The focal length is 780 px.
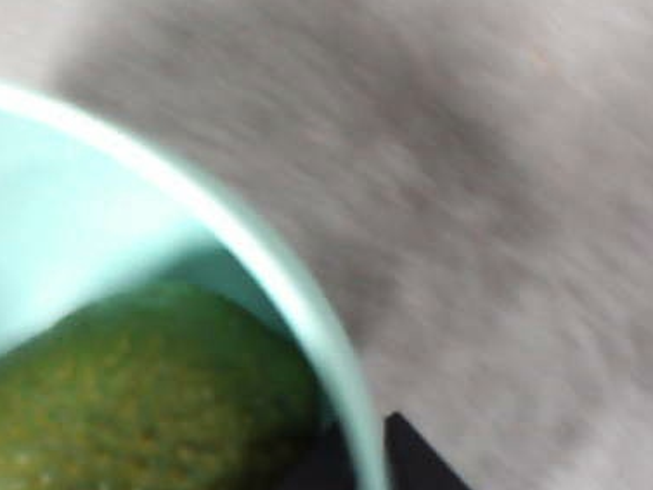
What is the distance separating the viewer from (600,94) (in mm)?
121

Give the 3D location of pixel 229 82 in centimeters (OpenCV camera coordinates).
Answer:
(-1.7, -2.8, 13.8)

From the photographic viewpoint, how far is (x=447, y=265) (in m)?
0.132

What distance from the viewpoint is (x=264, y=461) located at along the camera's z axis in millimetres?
106

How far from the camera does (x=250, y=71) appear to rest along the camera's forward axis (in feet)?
0.448

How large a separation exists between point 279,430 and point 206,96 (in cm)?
6.2

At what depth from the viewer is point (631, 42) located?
118 millimetres

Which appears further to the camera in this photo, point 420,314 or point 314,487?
point 420,314

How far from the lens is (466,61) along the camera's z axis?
0.126 m

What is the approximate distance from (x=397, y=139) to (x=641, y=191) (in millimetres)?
40

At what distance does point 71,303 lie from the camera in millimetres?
141

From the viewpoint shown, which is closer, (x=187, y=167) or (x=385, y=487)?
(x=385, y=487)

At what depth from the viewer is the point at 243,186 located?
0.140 meters

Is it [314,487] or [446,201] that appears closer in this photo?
[314,487]

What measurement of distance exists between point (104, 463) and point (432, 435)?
6.0 centimetres

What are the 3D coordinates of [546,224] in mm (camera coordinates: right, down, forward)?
(36, -3, 126)

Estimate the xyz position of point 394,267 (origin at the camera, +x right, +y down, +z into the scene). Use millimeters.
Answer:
(12, 4, 135)

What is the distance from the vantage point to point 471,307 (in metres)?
0.132

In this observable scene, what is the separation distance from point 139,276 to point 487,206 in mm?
61

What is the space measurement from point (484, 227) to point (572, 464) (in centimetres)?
4.3
